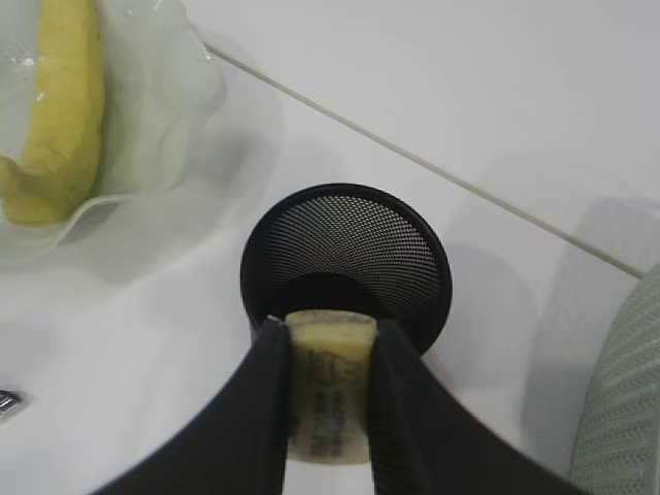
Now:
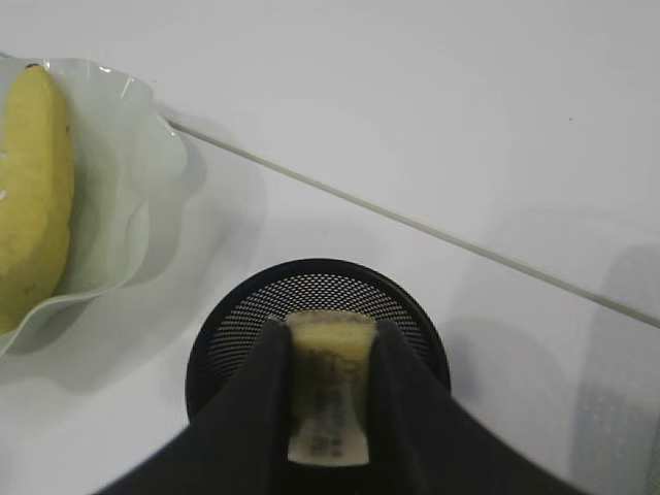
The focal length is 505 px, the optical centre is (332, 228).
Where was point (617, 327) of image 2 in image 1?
[582, 264]
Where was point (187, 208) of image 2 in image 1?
[209, 125]
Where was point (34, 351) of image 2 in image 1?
[73, 242]
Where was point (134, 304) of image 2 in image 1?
[162, 209]
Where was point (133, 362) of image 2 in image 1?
[163, 259]
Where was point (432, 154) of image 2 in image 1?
[440, 94]
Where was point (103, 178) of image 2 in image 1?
[130, 88]
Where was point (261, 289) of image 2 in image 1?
[298, 205]
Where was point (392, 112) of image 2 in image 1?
[406, 50]
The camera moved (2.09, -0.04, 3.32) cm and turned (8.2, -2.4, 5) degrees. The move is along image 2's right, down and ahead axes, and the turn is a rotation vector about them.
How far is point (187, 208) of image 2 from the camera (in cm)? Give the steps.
Same point in image 1: (209, 125)
Lens distortion: small
Corrected for the turn = (209, 125) rotated by (-8.2, 2.4, -5) degrees = (228, 209)
Parallax in x = 228 − 187 = 41 px
Pixels from centre = 228 − 332 = -104 px
Depth = (focal length × move right − pixels from centre × move ahead) ÷ parallax = (505 × 2.09 − (-104) × 3.32) ÷ 41 = (1055.45 − (-345.28)) ÷ 41 = 1400.73 ÷ 41 = 34.2 cm
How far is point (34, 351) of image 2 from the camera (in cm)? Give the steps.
Same point in image 1: (73, 242)
Lens distortion: small
Corrected for the turn = (73, 242) rotated by (-8.2, 2.4, -5) degrees = (100, 336)
Parallax in x = 100 − 34 = 66 px
Pixels from centre = 100 − 332 = -232 px
Depth = (focal length × move right − pixels from centre × move ahead) ÷ parallax = (505 × 2.09 − (-232) × 3.32) ÷ 66 = (1055.45 − (-770.24)) ÷ 66 = 1825.69 ÷ 66 = 27.7 cm
